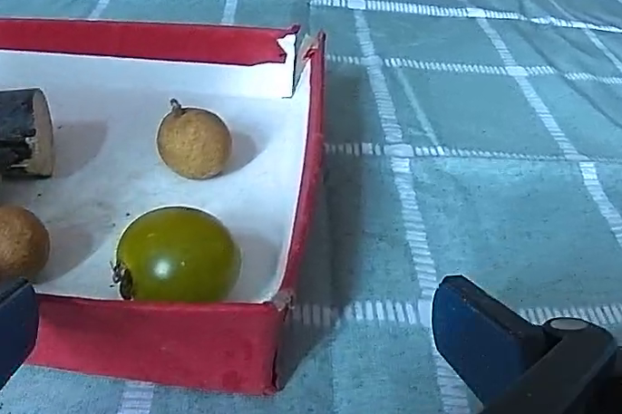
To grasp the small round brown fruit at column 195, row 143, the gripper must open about 29 mm.
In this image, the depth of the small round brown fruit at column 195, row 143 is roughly 257 mm.
